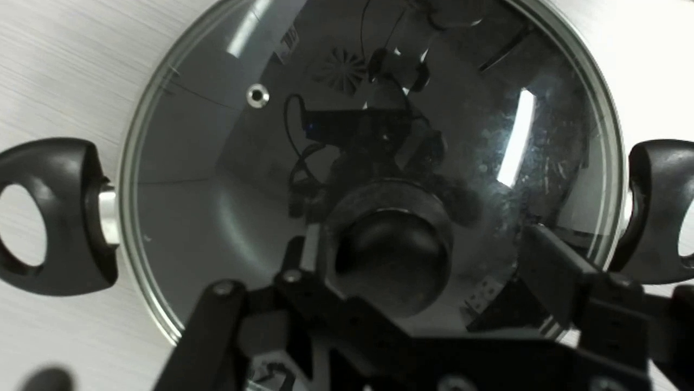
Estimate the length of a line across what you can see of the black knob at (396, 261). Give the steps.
Real span ≈ 4.2 cm
Endpoints: (341, 235), (443, 284)
Span in pixels = √((443 − 341)² + (284 − 235)²) = 113 px
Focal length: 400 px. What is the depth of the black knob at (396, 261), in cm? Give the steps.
Depth = focal length × real span / span in pixels = 400 × 4.2 / 113 = 14.9 cm
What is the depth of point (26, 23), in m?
0.28
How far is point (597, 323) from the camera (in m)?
0.09
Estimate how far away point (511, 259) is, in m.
0.19
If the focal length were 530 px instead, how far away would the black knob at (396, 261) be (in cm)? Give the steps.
Depth = focal length × real span / span in pixels = 530 × 4.2 / 113 = 19.7 cm
